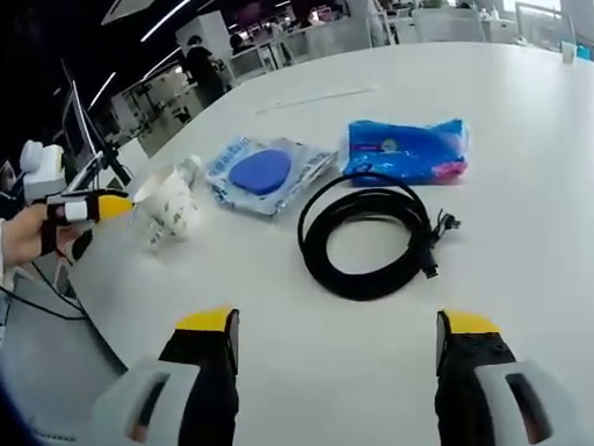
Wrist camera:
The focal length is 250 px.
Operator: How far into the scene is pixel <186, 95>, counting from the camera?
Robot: about 3612 millimetres
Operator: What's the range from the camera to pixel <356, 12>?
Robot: about 1770 millimetres
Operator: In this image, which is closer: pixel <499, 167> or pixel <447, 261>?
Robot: pixel <447, 261>
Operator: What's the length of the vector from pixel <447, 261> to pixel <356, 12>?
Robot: about 2763 millimetres
